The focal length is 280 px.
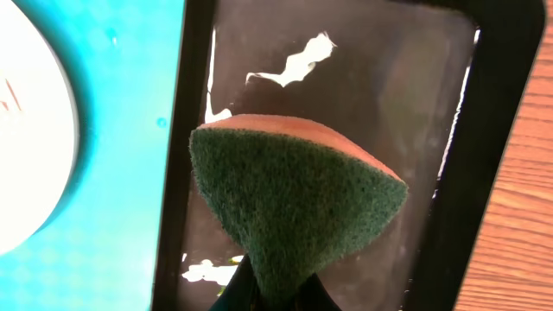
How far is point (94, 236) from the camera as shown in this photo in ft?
0.646

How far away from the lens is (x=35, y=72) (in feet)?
0.541

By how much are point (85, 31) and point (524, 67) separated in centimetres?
25.8

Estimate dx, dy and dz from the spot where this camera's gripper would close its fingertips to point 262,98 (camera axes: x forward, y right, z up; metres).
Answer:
(0.091, -0.008, 0.071)

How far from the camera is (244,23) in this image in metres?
0.176

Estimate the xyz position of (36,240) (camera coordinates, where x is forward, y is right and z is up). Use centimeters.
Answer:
(19.5, -16.7, -6.1)

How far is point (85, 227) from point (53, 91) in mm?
94

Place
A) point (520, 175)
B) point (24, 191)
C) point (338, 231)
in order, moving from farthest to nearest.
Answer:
point (520, 175) → point (24, 191) → point (338, 231)

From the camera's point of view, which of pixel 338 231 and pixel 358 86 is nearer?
pixel 338 231

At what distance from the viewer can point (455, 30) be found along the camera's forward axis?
0.184 metres

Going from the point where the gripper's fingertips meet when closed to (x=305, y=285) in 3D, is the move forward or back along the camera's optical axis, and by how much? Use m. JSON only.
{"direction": "back", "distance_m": 0.032}

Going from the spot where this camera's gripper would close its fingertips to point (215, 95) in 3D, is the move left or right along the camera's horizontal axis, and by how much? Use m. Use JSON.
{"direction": "left", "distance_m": 0.038}

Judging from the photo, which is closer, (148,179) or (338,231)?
(338,231)

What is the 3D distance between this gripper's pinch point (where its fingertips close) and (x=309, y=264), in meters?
0.031

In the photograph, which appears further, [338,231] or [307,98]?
[307,98]

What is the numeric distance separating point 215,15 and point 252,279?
16.1cm

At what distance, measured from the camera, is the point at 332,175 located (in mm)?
65

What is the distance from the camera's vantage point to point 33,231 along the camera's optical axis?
175 millimetres

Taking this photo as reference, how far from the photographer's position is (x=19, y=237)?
6.94 inches

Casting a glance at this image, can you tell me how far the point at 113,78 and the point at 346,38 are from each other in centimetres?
15.2

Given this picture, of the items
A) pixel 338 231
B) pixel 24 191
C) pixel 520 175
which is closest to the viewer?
pixel 338 231

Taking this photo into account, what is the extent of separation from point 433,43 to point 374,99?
53 millimetres

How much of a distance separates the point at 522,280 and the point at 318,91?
0.228 meters

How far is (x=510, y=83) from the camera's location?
16.0 centimetres

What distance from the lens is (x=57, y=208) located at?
0.192 meters

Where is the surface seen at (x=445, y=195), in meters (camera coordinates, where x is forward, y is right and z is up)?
(0.195, 0.120, -0.029)

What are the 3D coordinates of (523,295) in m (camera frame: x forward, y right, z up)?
(0.228, 0.204, -0.115)
